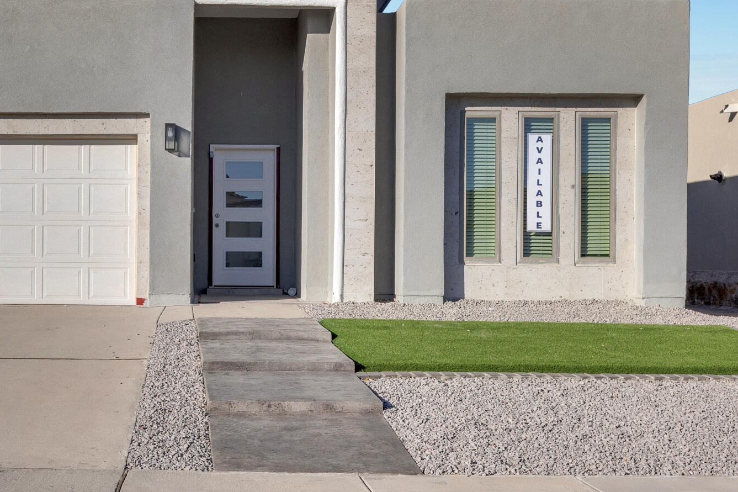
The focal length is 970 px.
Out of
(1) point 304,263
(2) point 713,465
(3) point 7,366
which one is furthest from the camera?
(1) point 304,263

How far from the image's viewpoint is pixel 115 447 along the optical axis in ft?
21.3

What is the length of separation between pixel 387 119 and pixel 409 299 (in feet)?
8.67

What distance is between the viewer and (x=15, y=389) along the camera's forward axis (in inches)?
314

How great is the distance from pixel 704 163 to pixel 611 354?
713 inches

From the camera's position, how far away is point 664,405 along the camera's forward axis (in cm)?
828

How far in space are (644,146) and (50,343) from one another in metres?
8.76

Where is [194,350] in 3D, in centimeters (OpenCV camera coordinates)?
(-177, 106, 964)

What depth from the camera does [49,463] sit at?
19.8ft

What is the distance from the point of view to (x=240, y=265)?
1524cm

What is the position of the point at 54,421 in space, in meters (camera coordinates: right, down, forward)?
(-2.39, 1.34, 7.08)

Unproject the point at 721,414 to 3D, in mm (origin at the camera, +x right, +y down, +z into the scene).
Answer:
(2704, 1321, 8117)

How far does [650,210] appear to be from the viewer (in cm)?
1440

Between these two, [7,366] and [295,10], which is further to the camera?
[295,10]

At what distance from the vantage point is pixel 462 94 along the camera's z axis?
14.0 m

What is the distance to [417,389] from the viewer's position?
8272 millimetres

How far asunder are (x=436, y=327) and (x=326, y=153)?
3.58 meters

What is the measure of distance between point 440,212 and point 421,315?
6.02ft

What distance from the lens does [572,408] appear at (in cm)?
797

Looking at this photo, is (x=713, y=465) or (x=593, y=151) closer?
(x=713, y=465)

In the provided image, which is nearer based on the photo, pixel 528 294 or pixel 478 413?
pixel 478 413

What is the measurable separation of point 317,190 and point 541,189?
3.18 meters

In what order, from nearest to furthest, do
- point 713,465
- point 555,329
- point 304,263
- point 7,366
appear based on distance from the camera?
point 713,465, point 7,366, point 555,329, point 304,263
